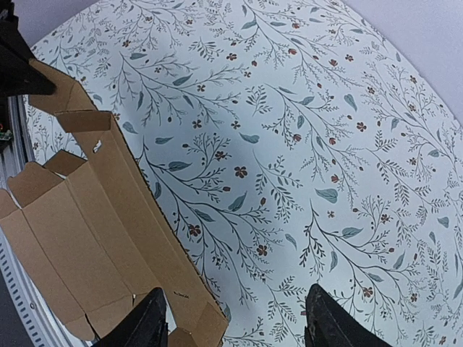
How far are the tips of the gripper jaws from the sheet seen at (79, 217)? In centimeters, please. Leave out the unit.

25.0

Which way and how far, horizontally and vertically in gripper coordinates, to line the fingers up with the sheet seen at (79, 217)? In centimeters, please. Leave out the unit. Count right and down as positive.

[-18.7, 7.1]

